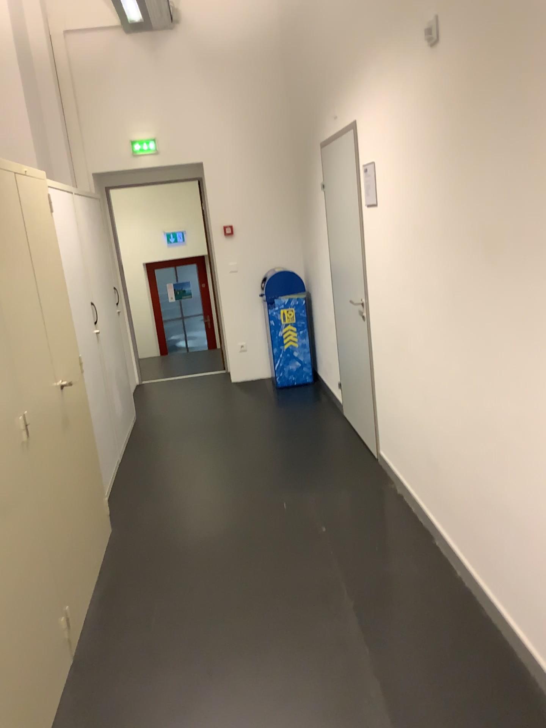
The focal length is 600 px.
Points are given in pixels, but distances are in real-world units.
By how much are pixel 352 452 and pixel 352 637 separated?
1.85m

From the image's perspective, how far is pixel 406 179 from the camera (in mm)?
2604

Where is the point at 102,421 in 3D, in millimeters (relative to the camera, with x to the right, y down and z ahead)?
(-1098, 421, 3914)

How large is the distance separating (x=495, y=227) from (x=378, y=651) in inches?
60.9

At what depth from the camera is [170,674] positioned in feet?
7.19

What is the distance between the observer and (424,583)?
258 cm

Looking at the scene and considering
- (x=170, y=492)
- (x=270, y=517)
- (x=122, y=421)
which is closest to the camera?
(x=270, y=517)

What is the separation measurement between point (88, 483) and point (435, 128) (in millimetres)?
2234

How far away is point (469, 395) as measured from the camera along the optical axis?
224cm

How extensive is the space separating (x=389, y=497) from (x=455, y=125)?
2.06 metres

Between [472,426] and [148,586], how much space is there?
63.5 inches

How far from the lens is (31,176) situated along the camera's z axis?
2.45 m

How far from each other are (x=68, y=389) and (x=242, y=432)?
2042 millimetres

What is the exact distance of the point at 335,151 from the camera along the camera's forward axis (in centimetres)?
387

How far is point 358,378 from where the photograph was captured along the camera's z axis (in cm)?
393

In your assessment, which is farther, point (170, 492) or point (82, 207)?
point (82, 207)

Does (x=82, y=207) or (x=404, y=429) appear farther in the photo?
(x=82, y=207)

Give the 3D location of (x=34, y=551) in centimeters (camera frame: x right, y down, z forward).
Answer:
(-83, 68, 210)

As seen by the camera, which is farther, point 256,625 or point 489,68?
point 256,625

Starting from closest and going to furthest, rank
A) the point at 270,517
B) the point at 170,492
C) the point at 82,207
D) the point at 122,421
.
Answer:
the point at 270,517
the point at 170,492
the point at 82,207
the point at 122,421

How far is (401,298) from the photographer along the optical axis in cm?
290

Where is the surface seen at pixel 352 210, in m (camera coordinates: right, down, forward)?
(0.49, -0.88, 3.66)

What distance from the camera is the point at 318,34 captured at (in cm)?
391
